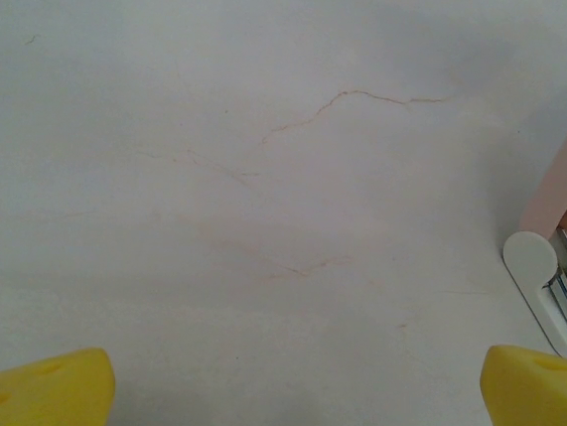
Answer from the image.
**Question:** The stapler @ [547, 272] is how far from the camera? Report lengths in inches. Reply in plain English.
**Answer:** The distance between the lens and the stapler @ [547, 272] is 6.8 in.

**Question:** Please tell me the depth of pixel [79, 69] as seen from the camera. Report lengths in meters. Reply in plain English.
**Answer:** Measured from the camera, pixel [79, 69] is 0.179 m away.

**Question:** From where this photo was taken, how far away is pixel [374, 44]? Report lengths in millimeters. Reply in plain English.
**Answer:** In this image, the depth of pixel [374, 44] is roughly 247 mm.

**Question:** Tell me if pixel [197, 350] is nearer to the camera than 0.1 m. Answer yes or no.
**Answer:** No.

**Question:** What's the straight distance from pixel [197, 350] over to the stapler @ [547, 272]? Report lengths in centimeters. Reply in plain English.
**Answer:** A straight line from pixel [197, 350] to the stapler @ [547, 272] would be 15.7 cm long.

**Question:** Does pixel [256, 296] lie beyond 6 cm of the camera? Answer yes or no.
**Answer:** Yes.

